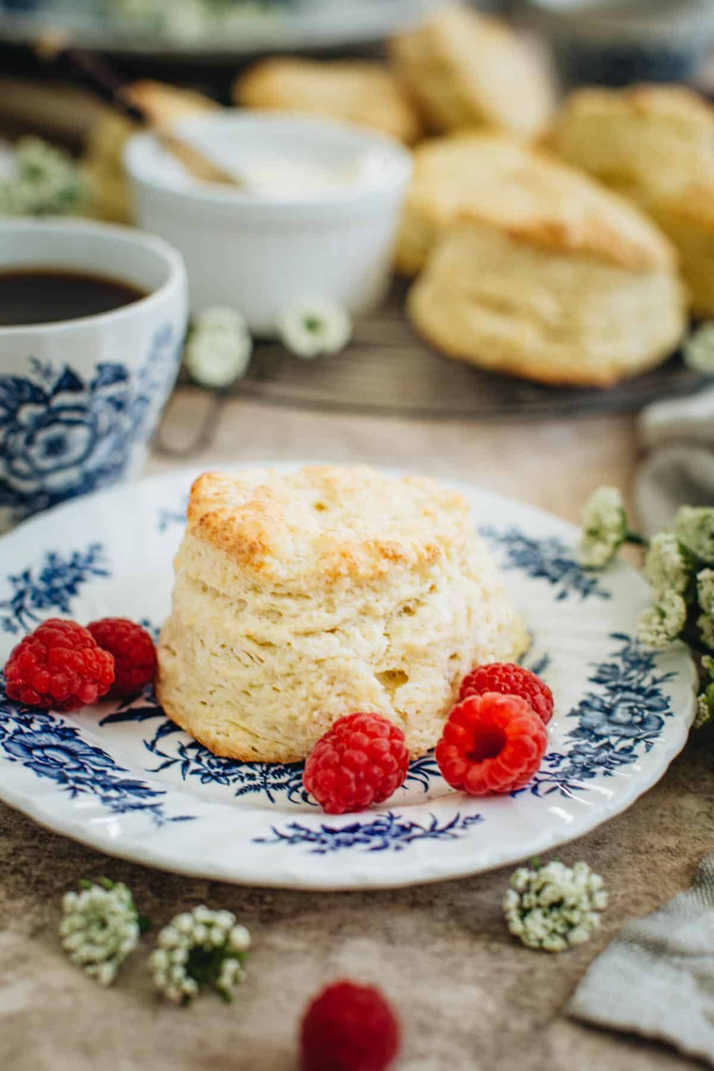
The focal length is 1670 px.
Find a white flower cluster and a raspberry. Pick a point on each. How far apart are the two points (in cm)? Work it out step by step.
White flower cluster: pixel (100, 929), depth ≈ 29.6 cm
Raspberry: pixel (491, 744), depth ≈ 31.6 cm
Offset in the image plane ≈ 7.7 cm
Depth offset = 31.6 − 29.6 = 2.0 cm
Distance = √(offset in the image plane² + depth offset²) = √(7.7² + 2.0²) = 8.0 cm
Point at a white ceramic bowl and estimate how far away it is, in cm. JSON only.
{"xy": [275, 227], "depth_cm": 51.3}
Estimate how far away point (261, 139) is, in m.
0.573
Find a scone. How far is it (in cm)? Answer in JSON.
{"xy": [325, 608], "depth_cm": 32.7}
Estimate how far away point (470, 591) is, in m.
0.345
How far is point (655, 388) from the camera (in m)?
0.525
